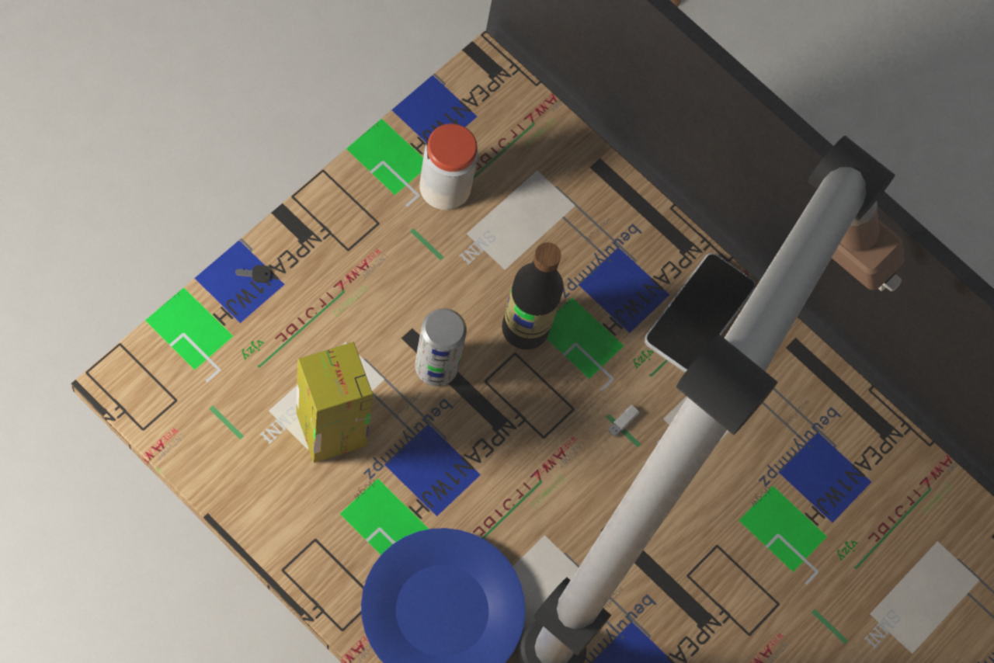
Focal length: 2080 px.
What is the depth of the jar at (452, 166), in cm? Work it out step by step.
Real span: about 6.4 cm
Endpoints: (422, 162), (474, 170)
Span in pixels = sqrt((474 - 422)^2 + (170 - 162)^2) = 53 px
Distance = focal length * real span / span in pixels = 2080 * 6.4 / 53 = 251.2 cm
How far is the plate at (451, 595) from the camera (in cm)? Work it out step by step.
Real span: about 19.0 cm
Endpoints: (362, 595), (523, 595)
Span in pixels = 523 - 362 = 161 px
Distance = focal length * real span / span in pixels = 2080 * 19.0 / 161 = 245.5 cm
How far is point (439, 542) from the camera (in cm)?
246.9
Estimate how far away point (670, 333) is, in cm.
260.2
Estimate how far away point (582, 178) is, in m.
2.676
